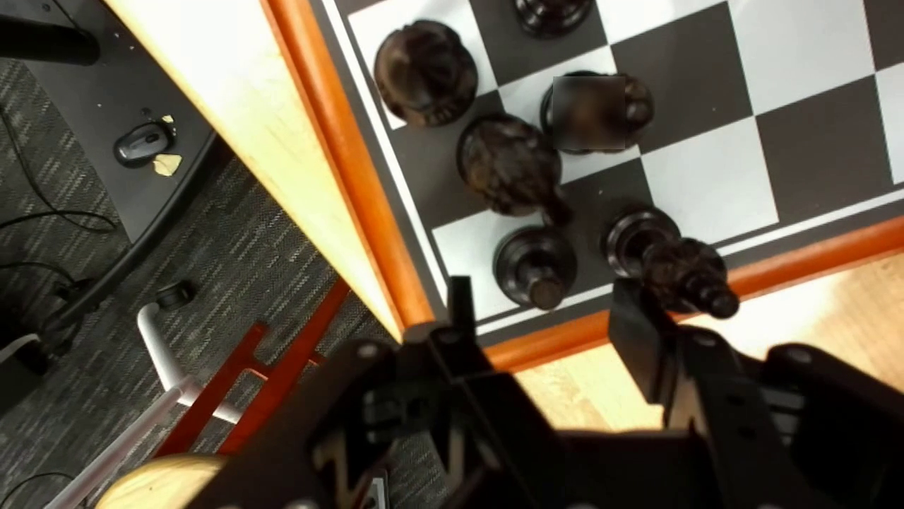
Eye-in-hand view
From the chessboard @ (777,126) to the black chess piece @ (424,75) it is 13.8 cm.
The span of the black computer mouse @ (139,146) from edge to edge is 7.9 cm.
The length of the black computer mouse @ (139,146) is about 11.8 cm.
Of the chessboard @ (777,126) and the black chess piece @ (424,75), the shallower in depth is the black chess piece.
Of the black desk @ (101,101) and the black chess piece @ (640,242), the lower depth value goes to the black chess piece.
